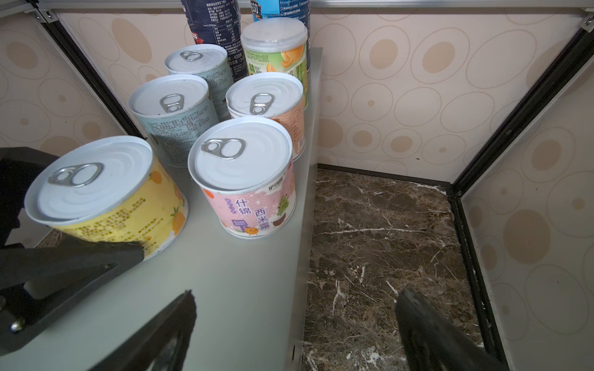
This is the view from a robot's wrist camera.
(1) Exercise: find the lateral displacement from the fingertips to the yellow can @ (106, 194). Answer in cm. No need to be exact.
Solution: Just about 12 centimeters to the left.
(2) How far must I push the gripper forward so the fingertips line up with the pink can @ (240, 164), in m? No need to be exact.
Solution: 0.07 meters along the approach axis.
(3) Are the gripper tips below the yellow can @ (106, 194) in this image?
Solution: Yes.
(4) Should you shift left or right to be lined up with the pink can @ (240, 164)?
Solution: Looks like left.
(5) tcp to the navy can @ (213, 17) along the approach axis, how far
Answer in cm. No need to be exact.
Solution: That'd be 28 centimeters.
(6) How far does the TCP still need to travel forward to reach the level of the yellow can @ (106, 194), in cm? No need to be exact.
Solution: 6 centimeters from the fingertips.
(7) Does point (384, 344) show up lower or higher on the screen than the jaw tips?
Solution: In the photo, point (384, 344) appears lower than the jaw tips.
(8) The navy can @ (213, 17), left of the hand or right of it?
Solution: Confirmed: left.
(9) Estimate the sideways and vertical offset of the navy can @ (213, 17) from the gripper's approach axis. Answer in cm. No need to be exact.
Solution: Go 11 centimeters to the left and 15 centimeters up.
